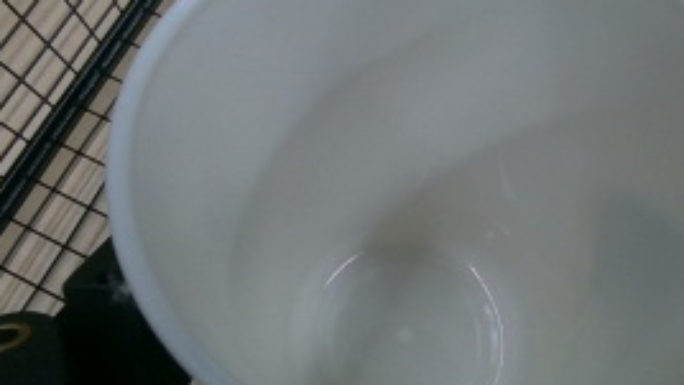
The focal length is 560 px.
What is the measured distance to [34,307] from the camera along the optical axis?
165 mm

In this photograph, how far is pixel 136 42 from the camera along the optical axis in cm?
18.5

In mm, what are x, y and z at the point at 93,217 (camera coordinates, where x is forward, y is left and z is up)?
(171, 75, -8)

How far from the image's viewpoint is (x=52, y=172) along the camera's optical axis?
174mm

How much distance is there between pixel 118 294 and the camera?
69mm

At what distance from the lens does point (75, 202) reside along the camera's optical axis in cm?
17.1

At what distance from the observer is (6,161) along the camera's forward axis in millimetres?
176

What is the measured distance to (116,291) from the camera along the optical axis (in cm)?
6.9

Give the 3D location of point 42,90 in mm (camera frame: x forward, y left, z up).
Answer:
(183, 97, 33)

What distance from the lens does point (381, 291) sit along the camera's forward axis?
12.5 cm

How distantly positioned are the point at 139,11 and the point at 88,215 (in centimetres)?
6.9

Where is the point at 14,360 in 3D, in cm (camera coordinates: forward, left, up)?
(6.1, 3.5, -1.8)

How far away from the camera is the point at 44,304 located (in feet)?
0.54
